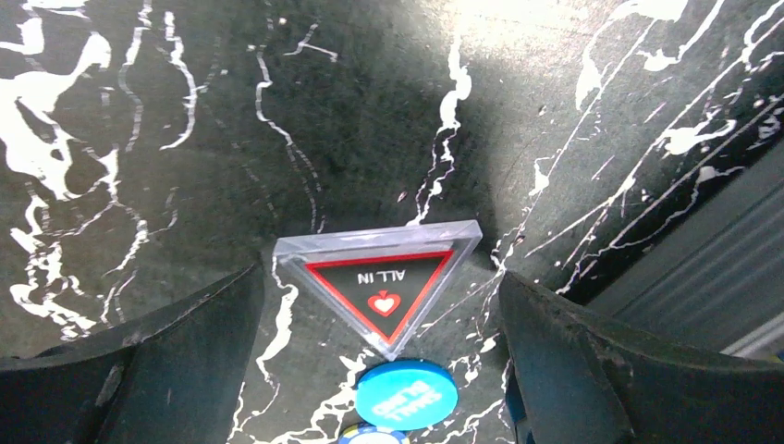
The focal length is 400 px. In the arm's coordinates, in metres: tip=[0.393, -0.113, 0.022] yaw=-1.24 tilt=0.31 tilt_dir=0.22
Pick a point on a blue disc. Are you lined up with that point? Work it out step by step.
Blue disc: pixel (407, 390)
Spot straight below the gripper: (378, 273)
Gap right in the picture ≈ 0.013 m
Gap up in the picture ≈ -0.072 m
Picture right, in the arm's axes = (cos(yaw), sin(yaw)) = (cos(-1.24), sin(-1.24)) = (0.325, -0.946)
Picture up, in the arm's axes = (-sin(yaw), cos(yaw)) = (0.946, 0.325)
Move = gap right × picture right + gap up × picture up = 0.013 × (0.325, -0.946) + (-0.072) × (0.946, 0.325) = (-0.064, -0.036) m
Target = tip + move = (0.393, -0.113) + (-0.064, -0.036) = (0.329, -0.149) m
Length of the move = √((-0.064)² + (-0.036)²) = 0.073 m
Lined up (within 0.02 m)? 0.073 ≥ 0.02, so no
